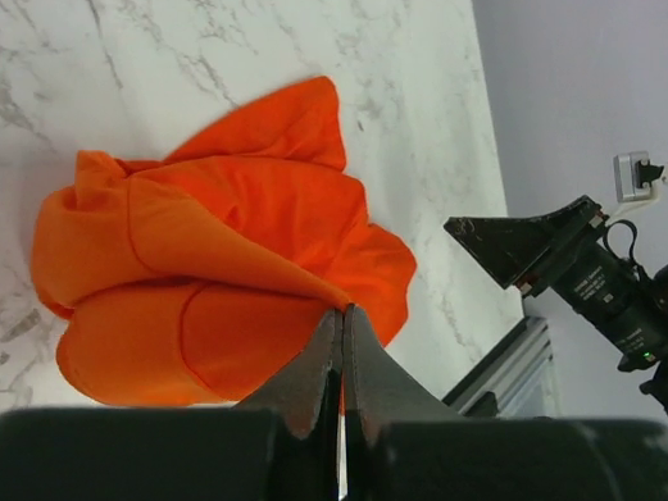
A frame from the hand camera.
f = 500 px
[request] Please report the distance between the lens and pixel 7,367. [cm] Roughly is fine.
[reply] 31
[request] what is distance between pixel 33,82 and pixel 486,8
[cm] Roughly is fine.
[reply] 64
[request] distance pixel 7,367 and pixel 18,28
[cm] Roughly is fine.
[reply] 21
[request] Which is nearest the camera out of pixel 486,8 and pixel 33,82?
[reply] pixel 33,82
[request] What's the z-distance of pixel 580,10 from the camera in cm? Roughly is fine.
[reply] 65
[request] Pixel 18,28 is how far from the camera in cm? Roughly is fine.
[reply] 32
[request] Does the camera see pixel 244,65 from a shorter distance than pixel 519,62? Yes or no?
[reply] Yes
